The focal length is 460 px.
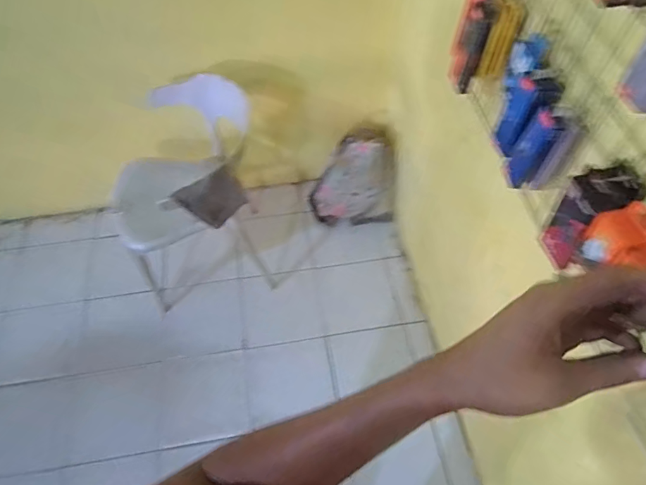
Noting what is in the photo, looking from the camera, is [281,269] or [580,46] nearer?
[580,46]

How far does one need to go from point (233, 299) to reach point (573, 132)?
1.308 m

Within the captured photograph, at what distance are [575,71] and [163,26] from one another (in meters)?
1.081

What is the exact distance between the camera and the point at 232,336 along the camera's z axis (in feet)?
5.472

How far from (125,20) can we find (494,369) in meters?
1.271

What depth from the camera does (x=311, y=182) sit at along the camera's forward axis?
6.749ft

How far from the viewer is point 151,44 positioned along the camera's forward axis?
131.3cm

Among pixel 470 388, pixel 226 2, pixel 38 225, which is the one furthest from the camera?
pixel 38 225

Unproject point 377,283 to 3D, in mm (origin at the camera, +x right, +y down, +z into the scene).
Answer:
(208, 155, 1747)

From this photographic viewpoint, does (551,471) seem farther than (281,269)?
No

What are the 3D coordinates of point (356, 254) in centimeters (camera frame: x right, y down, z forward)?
(13.5, 4.9, 182.2)

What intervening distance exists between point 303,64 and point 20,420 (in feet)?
5.285

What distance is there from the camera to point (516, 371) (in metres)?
0.264

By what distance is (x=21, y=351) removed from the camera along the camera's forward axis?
5.425 ft

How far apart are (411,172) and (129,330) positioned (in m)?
1.237

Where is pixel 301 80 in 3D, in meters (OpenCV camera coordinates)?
(-0.086, -0.641, 1.797)

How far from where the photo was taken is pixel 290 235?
1.915 metres

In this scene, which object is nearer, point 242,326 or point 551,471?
point 551,471

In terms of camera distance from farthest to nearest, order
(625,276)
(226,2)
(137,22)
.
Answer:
(226,2) > (137,22) > (625,276)

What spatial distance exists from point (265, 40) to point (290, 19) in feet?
0.395

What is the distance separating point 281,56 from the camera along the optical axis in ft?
5.551

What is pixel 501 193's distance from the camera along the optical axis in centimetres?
110.7

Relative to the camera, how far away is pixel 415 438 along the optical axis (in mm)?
1423
